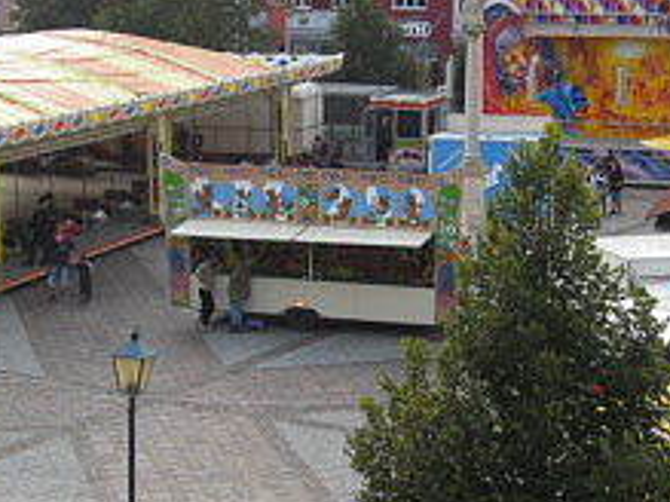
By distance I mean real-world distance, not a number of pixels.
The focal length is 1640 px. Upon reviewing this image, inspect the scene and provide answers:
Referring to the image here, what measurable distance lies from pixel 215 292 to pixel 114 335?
1713 mm

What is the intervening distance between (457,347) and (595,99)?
35254 millimetres

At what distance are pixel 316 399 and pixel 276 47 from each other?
1232 inches

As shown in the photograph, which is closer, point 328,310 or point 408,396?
point 408,396

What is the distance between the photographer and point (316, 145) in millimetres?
44495

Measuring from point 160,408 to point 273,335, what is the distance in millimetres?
4314

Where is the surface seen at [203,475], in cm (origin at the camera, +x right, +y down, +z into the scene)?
(-149, 255, 1881)

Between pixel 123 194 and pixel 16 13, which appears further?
pixel 16 13

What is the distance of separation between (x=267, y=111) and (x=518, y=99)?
7334mm

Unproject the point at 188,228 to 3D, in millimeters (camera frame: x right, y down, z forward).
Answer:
(-2280, -361, 25747)

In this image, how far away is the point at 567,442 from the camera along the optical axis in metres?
10.8

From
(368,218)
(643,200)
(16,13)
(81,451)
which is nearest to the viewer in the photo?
(81,451)

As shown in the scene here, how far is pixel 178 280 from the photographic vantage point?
2637 centimetres

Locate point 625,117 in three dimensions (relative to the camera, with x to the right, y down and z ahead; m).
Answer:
(8.07, -3.69, 45.05)

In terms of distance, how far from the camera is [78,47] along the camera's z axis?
1472 inches

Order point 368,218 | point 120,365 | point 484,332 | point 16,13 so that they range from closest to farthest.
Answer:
point 484,332
point 120,365
point 368,218
point 16,13

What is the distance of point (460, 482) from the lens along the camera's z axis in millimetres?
10774

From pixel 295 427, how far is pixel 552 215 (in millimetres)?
10196

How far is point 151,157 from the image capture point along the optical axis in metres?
36.4

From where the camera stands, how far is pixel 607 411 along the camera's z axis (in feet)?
36.1

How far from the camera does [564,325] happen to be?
35.3 feet

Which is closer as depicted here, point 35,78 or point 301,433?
point 301,433

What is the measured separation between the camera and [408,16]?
195ft
